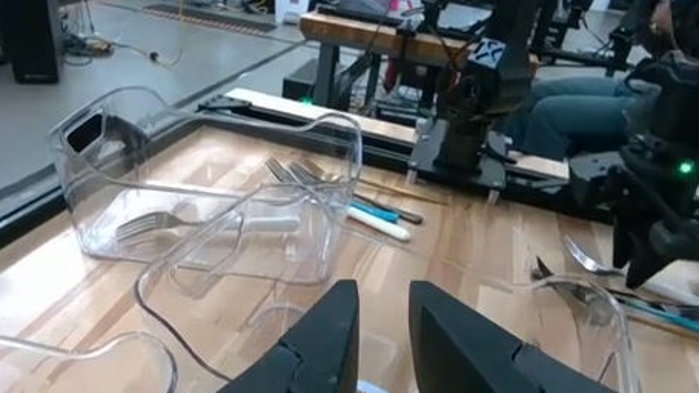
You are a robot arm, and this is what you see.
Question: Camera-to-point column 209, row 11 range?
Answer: 5229 mm.

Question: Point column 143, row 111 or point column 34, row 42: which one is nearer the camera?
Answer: Point column 143, row 111.

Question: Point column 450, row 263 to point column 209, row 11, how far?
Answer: 5360 mm.

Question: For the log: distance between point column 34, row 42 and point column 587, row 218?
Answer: 3533 mm.

